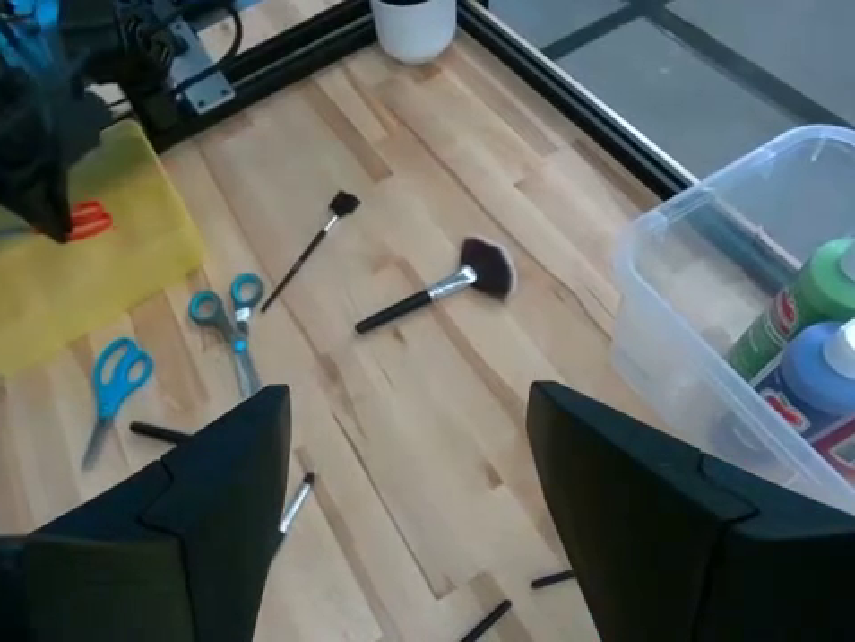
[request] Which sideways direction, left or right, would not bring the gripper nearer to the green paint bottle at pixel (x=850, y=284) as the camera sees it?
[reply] Left.
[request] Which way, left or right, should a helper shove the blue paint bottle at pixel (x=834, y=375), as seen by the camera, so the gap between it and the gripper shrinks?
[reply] Left.
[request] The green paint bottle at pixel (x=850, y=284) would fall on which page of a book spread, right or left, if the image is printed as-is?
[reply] Right.
